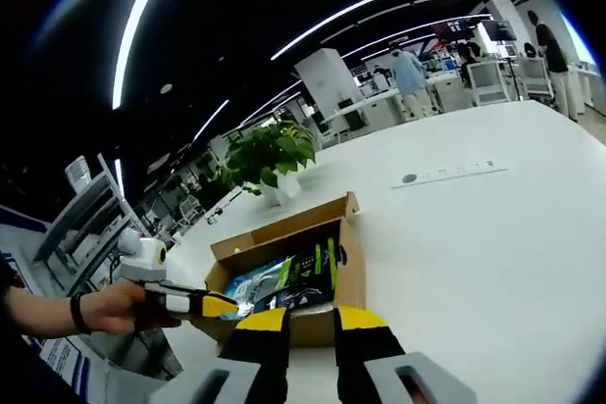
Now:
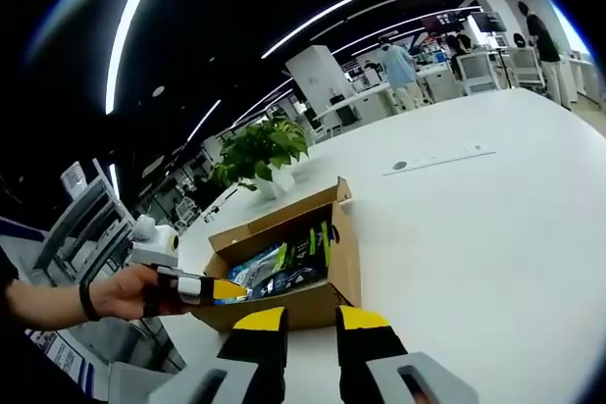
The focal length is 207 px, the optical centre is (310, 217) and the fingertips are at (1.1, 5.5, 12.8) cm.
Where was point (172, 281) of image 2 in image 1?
[160, 299]
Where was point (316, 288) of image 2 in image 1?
[321, 313]
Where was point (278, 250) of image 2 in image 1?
[282, 265]
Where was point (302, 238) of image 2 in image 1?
[307, 255]
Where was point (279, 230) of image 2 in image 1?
[284, 243]
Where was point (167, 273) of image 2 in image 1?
[155, 290]
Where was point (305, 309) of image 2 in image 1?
[308, 330]
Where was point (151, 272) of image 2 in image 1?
[139, 289]
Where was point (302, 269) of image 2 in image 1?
[307, 290]
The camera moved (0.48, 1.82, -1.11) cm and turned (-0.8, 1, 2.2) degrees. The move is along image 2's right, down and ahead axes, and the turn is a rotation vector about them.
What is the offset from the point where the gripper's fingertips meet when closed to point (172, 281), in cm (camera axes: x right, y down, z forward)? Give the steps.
Match in image 1: (160, 299)
Lens distortion: too large to triangulate
Depth: about 23.1 cm
Right of the camera: about -19.3 cm
Down from the camera: about 8.9 cm
From the fingertips = (right, down, depth) - fingertips = (-19.3, 8.9, 23.1) - (1.1, 5.5, 12.8) = (-20.4, 3.4, 10.3) cm
Between the fingers? no
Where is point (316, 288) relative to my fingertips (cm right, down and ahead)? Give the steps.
Match in image 1: (321, 313)
Lens distortion: too large to triangulate
Depth: about 20.0 cm
Right of the camera: about 0.5 cm
Down from the camera: about 7.2 cm
From the fingertips = (right, down, depth) - fingertips = (0.5, 7.2, 20.0) - (1.1, 5.5, 12.8) = (-0.6, 1.7, 7.2) cm
Between the fingers? no
